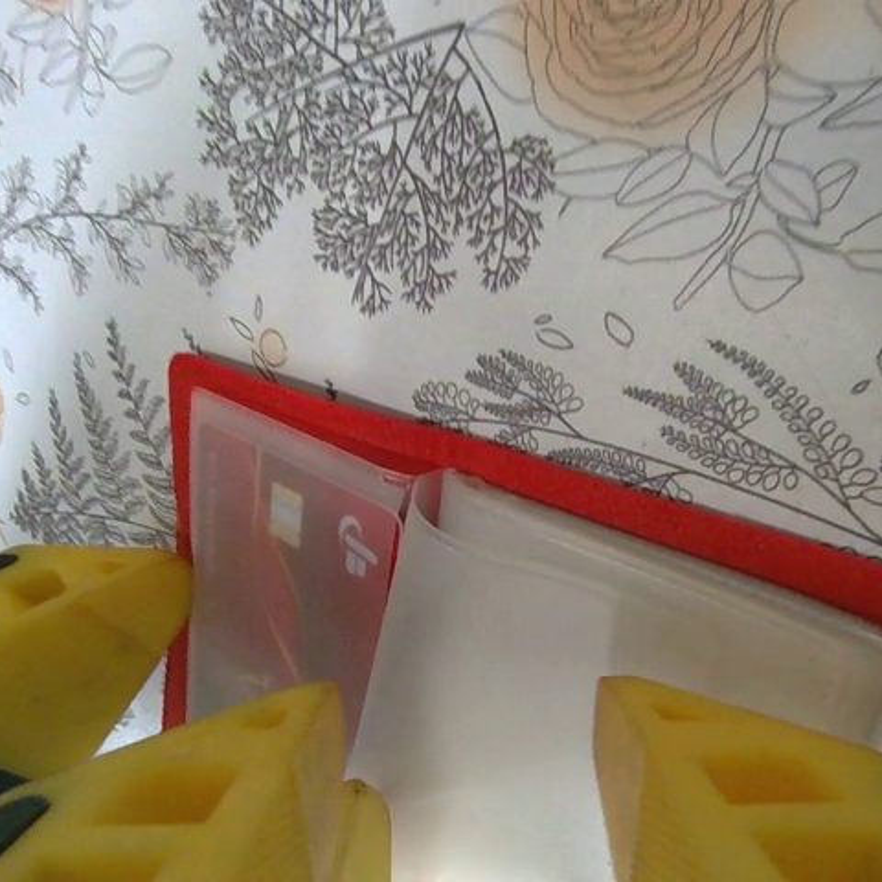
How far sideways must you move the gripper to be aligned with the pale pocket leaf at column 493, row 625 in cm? right: 0.4
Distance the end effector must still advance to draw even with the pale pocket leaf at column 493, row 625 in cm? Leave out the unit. 2.6
